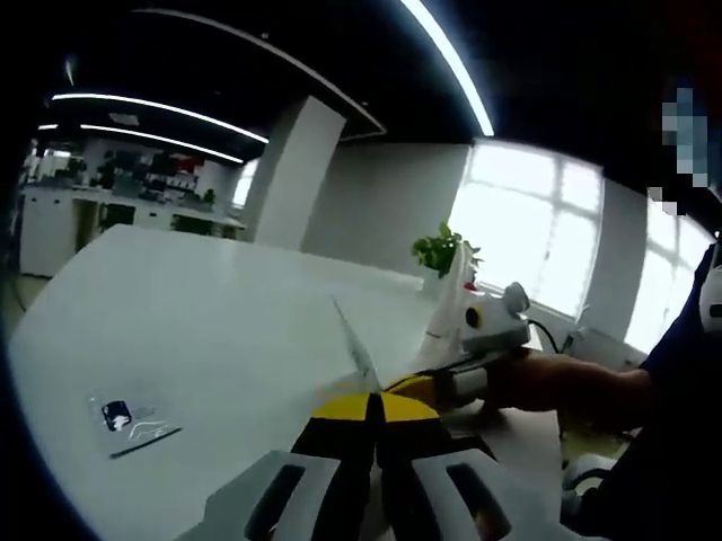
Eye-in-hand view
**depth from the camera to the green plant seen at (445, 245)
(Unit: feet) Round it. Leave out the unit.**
4

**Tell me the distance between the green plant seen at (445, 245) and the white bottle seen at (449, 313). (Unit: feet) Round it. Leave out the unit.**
3

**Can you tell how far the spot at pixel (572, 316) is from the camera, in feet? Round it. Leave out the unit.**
6

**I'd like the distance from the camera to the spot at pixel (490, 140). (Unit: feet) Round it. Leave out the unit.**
7

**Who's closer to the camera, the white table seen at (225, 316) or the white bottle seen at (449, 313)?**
white table

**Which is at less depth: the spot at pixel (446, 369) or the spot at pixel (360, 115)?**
spot at pixel (446, 369)

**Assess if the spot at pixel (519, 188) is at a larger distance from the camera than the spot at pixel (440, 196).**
No.

